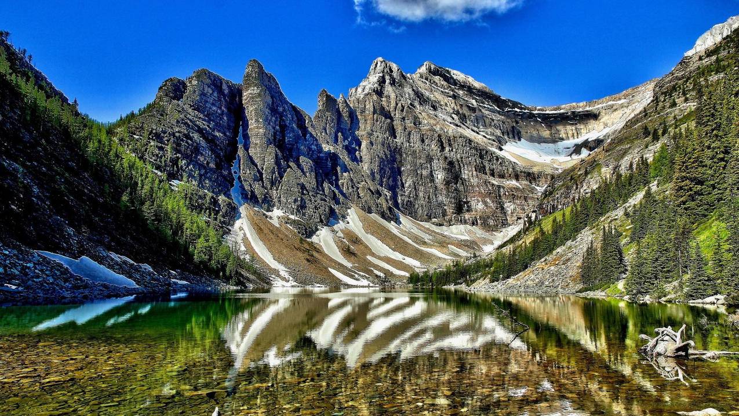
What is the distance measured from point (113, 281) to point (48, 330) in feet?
127

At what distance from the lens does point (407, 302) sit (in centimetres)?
7656

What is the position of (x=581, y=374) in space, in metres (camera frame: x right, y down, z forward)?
(8.98, 7.04, 17.81)

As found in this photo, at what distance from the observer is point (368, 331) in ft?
114

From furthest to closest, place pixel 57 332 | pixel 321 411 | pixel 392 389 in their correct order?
pixel 57 332, pixel 392 389, pixel 321 411

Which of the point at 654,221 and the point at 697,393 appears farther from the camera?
the point at 654,221

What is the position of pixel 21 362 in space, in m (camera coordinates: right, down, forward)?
(-15.02, 6.69, 18.17)

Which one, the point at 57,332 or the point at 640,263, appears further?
the point at 640,263

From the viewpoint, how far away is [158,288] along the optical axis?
7600 cm

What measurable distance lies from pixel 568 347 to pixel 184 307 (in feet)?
139

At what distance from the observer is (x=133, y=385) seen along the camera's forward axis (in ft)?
50.2

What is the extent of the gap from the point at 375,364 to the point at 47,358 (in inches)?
596

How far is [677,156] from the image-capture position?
7981 centimetres

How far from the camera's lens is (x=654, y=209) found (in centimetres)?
7762

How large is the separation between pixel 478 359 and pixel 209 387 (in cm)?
1329

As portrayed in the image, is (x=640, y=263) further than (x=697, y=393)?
Yes

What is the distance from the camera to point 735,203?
50.8 m

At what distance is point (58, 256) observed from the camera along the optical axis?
2084 inches

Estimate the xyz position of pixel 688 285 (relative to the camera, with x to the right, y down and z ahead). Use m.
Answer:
(38.63, 9.39, 50.88)

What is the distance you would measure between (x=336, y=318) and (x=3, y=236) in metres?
37.9

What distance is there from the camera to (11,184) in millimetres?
55125

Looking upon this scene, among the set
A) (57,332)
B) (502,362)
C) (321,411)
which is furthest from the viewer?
(57,332)

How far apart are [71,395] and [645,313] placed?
46.4 meters
